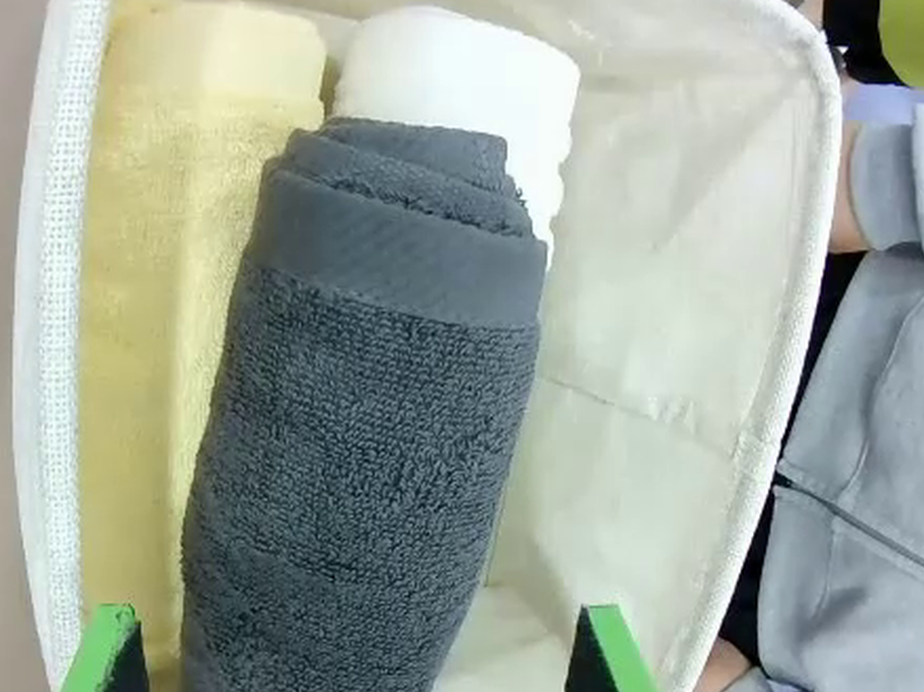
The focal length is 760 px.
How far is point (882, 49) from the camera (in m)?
1.109
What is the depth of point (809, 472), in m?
0.476
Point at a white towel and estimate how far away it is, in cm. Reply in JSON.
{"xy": [455, 87], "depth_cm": 21.5}
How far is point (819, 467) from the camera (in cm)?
46.9
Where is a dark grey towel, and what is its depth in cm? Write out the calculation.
Pixel: (360, 463)
Edge pixels: (202, 446), (494, 508)
Size in the image = √((494 - 202)² + (508 - 446)²) = 299 px
Actual size ≈ 7.2 cm
Depth = focal length × actual size / size in the image = 760 × 7.2 / 299 = 18.3 cm
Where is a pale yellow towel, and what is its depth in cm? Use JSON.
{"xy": [152, 236], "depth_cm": 19.4}
